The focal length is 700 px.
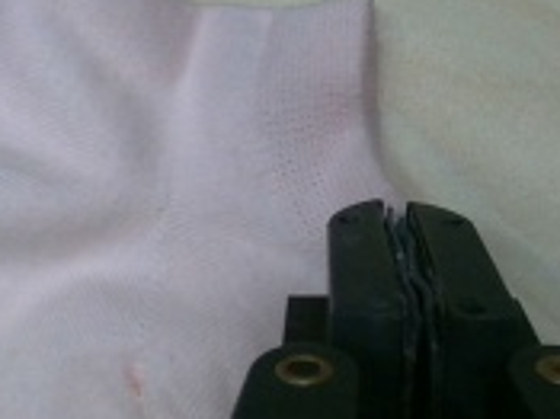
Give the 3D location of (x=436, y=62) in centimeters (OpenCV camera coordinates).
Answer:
(2.9, -2.7, 12.5)

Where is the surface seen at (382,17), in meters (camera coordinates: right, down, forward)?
(0.019, -0.036, 0.129)

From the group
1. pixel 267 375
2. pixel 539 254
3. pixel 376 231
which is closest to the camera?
pixel 267 375

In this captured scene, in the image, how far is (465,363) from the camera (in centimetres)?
7.3

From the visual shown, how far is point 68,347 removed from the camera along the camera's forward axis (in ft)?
0.324

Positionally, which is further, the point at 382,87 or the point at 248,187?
the point at 382,87

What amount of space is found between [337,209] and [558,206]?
4.3cm

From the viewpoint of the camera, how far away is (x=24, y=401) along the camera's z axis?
11.1cm

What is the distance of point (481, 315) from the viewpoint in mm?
73

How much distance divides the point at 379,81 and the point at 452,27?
0.017 metres

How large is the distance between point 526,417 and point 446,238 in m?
0.029

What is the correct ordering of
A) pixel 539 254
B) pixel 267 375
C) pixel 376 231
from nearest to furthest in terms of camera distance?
1. pixel 267 375
2. pixel 376 231
3. pixel 539 254

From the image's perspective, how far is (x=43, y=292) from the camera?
10.2cm

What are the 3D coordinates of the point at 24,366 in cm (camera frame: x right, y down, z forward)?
(-3.8, 2.3, 10.7)

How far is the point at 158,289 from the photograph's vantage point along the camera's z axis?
9.9 cm

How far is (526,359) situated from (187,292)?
0.157 feet

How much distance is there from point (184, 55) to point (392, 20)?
39 mm

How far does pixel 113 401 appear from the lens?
0.315 ft

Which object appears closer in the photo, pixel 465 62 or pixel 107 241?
pixel 107 241

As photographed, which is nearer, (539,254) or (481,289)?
(481,289)

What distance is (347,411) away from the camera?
6.4 centimetres

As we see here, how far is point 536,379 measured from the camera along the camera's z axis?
0.220 feet
